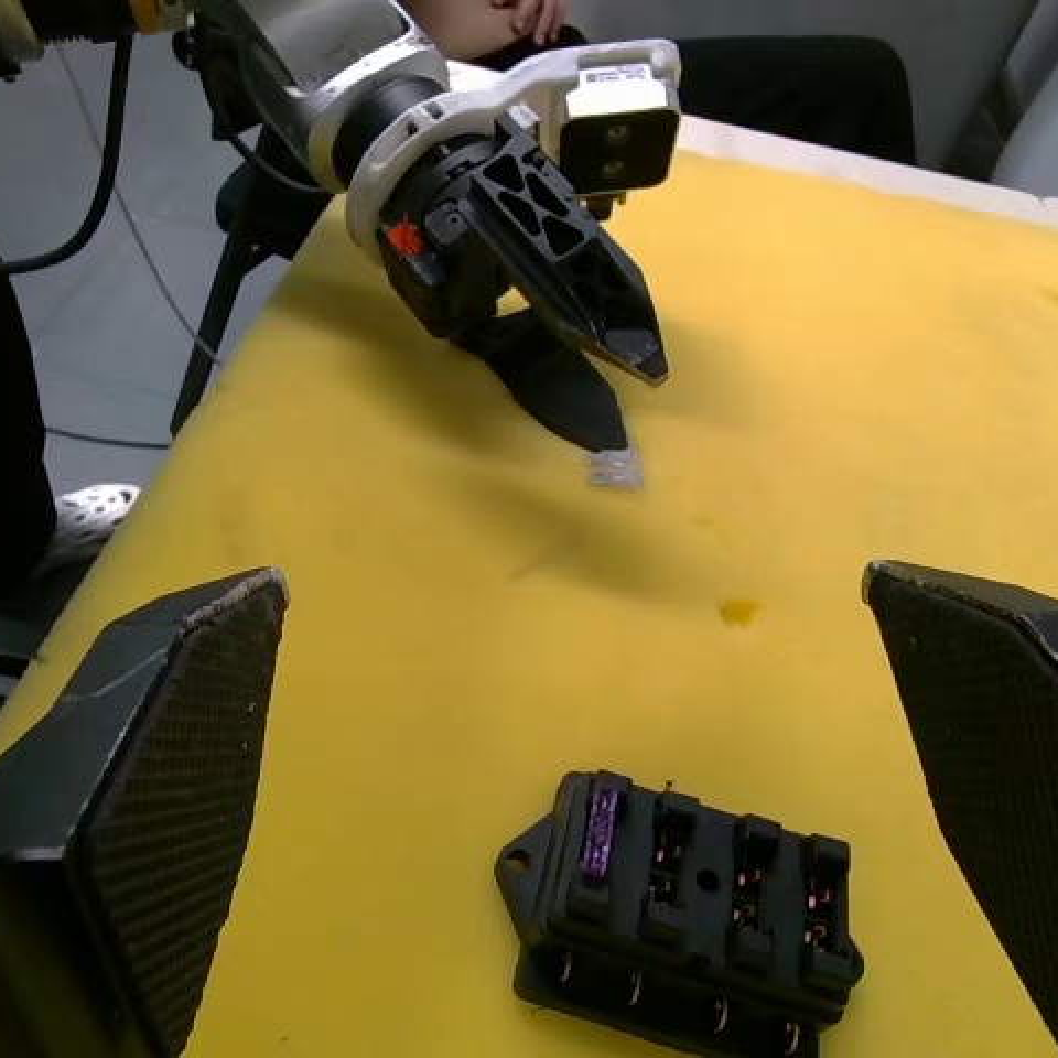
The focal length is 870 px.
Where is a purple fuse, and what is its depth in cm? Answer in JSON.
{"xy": [602, 799], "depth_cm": 17.4}
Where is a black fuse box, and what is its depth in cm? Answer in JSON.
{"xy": [682, 924], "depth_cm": 16.0}
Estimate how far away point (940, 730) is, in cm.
9.0
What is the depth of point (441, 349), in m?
0.320
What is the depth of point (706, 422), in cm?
31.4
